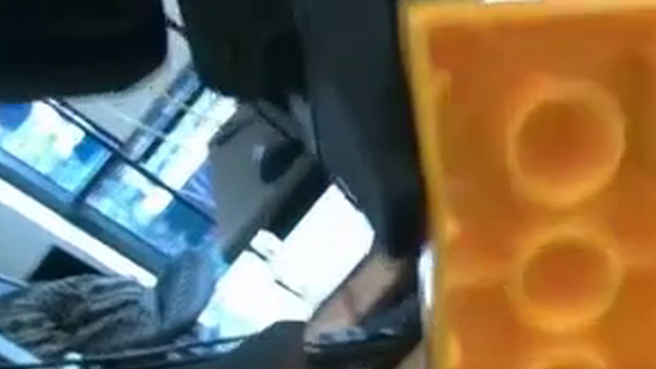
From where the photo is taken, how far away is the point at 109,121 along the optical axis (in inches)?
128.56

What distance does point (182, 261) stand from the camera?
2.154 m

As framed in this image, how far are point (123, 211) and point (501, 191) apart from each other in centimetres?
348.1

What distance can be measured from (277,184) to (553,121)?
33.44 inches

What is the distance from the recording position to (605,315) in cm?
7.5

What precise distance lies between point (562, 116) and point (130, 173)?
3.422m

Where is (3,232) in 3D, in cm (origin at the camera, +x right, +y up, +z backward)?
(-136.7, -20.8, -329.6)

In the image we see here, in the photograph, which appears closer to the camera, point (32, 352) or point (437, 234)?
point (437, 234)

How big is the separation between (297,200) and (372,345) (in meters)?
0.371

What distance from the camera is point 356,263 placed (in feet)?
2.452

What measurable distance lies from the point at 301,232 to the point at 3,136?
2.742m

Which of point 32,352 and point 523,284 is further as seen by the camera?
point 32,352

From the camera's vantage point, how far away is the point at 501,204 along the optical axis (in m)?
0.073

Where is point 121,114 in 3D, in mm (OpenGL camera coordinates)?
(-862, 292, -3255)

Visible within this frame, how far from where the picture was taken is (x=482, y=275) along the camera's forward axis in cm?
7.5

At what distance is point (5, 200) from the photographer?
10.826 ft

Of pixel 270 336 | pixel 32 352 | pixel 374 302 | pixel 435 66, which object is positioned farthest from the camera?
pixel 32 352

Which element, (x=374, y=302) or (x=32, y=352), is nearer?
(x=374, y=302)

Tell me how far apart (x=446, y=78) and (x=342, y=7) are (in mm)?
23

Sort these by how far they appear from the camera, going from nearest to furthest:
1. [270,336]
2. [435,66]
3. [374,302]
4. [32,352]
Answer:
[435,66]
[270,336]
[374,302]
[32,352]

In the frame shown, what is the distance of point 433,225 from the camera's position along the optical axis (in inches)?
2.92

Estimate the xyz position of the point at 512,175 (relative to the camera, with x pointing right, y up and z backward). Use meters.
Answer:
(0.018, 0.001, -0.071)

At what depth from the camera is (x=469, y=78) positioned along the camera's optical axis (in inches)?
2.69
